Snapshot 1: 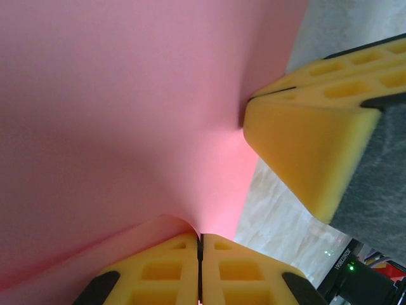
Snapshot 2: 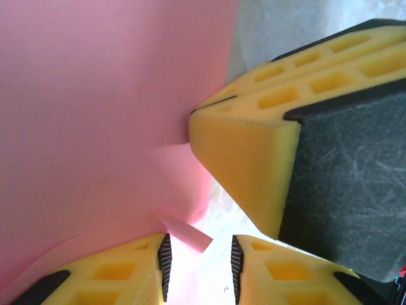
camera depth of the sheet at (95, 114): 6 cm
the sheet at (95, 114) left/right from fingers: 3 cm to the left
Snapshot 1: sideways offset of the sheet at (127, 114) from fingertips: 2 cm to the left
